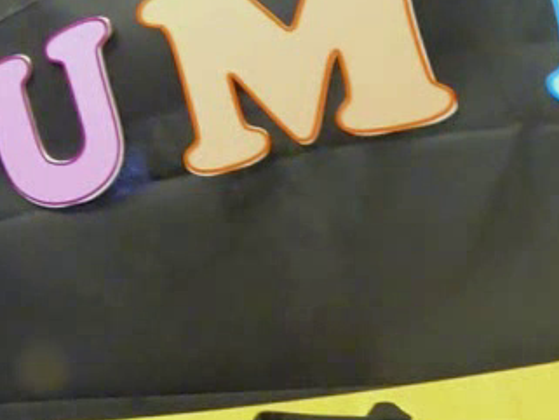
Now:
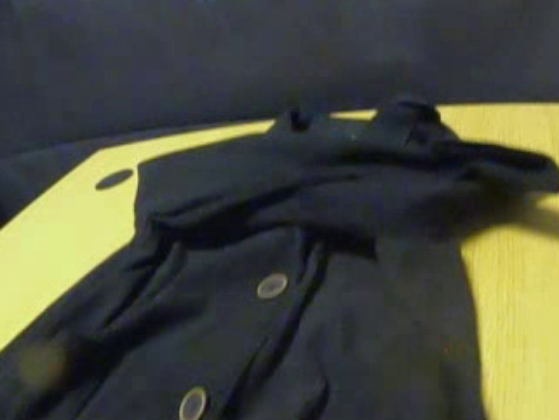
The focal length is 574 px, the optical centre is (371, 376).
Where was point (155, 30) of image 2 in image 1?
[98, 289]
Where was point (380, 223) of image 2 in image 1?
out of view
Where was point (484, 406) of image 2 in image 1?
out of view
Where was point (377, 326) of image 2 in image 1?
out of view
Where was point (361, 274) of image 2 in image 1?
out of view
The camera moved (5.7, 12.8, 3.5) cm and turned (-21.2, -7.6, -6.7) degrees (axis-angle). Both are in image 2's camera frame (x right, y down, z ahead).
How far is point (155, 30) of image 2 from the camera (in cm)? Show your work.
Same point in image 1: (98, 289)
Lens distortion: too large to triangulate
Estimated depth ≈ 68.7 cm
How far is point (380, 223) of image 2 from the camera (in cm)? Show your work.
Same point in image 1: out of view, so can't triangulate
Estimated depth ≈ 36.3 cm
